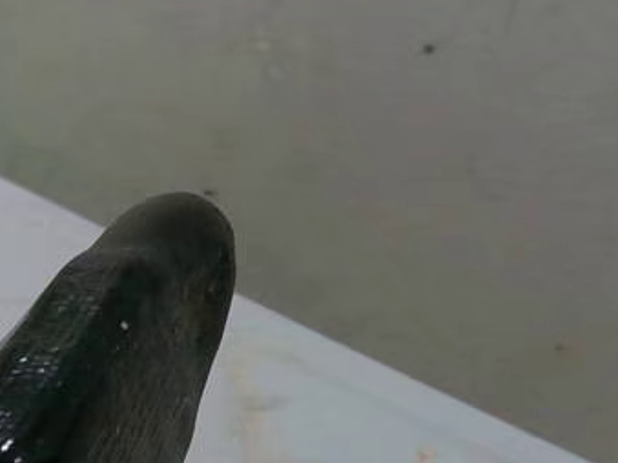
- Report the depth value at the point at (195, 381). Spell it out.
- Nine centimetres.
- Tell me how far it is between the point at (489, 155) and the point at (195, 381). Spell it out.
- Fifty centimetres.
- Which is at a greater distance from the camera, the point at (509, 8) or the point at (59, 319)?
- The point at (509, 8).
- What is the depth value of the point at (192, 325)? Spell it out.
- Nine centimetres.
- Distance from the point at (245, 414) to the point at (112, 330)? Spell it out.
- Twenty-five centimetres.
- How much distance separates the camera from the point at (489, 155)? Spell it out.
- Fifty-six centimetres.
